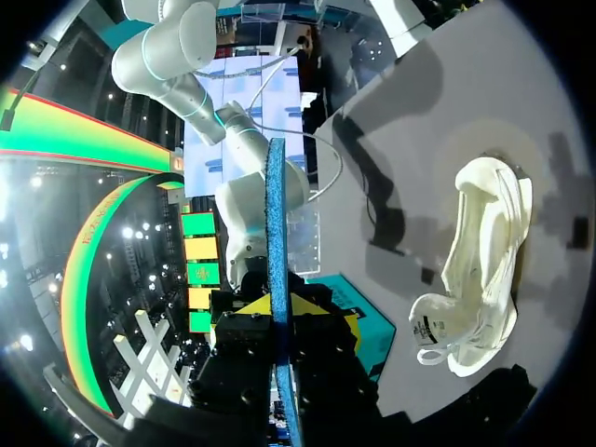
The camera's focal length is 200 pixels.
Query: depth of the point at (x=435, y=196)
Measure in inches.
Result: roughly 10.7 inches
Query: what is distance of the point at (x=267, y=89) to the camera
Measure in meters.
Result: roughly 2.030 meters
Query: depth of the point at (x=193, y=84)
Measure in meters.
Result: roughly 0.349 meters
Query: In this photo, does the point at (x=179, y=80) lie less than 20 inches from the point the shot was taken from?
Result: yes
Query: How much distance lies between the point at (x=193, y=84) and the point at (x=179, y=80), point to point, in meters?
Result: roughly 0.062 meters
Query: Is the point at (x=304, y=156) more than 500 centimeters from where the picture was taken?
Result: no
